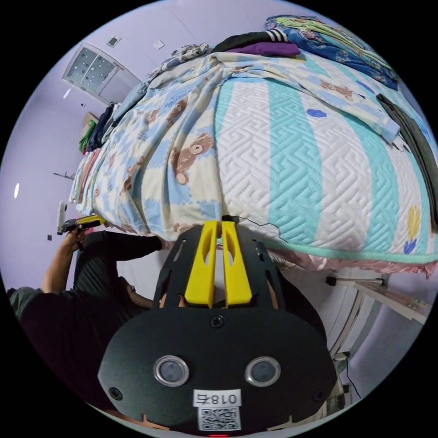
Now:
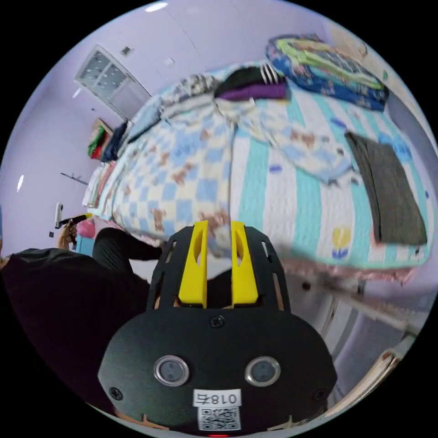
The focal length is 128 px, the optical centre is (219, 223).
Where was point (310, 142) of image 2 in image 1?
[347, 95]
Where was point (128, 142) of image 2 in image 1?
[112, 125]
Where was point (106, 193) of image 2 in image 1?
[88, 184]
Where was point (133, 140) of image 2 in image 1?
[118, 121]
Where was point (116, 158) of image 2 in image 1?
[100, 145]
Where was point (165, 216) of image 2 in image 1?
[143, 197]
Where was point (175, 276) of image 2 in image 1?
on the gripper
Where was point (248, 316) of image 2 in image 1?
on the gripper
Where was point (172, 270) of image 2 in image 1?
on the gripper
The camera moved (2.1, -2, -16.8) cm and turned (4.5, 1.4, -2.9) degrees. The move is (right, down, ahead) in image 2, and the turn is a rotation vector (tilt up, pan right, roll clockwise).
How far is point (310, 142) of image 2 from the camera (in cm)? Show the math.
In image 1: (347, 95)
Lens distortion: too large to triangulate
Estimated depth ≈ 29.1 cm
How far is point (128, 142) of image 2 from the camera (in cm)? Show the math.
In image 1: (112, 125)
Lens distortion: too large to triangulate
Estimated depth ≈ 68.0 cm
